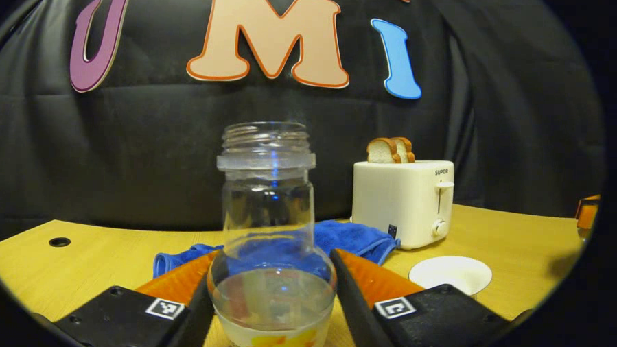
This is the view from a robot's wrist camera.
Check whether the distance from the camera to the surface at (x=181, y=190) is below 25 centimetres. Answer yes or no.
yes
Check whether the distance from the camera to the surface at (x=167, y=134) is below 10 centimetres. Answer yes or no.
no
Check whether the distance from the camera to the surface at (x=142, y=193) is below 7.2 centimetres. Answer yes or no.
no
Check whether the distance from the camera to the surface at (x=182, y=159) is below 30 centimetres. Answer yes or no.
yes
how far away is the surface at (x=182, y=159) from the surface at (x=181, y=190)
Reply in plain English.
Measured point to point, the surface at (x=181, y=190) and the surface at (x=182, y=159) are 0.035 metres apart.
